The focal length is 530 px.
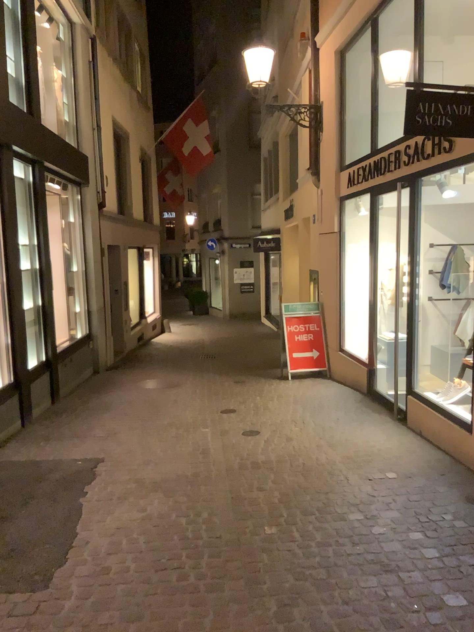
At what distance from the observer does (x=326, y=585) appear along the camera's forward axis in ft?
8.75

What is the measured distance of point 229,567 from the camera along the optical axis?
2.86 metres

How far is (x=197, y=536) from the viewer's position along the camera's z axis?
126 inches

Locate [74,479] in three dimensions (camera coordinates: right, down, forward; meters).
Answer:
(-1.28, 1.34, 4.16)

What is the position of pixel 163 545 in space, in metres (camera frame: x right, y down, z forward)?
(-0.43, 1.39, 3.10)

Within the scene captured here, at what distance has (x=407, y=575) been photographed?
2.72m

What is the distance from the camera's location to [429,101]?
350 centimetres

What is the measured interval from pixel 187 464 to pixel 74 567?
1.63 m

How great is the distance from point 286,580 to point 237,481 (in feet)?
4.45

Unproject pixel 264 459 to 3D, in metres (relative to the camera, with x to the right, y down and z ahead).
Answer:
(0.24, 1.29, 4.53)

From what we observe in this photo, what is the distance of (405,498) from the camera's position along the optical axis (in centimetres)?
362

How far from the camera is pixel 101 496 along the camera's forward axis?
150 inches

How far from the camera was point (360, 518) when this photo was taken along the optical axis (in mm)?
3363

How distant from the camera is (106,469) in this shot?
4344mm
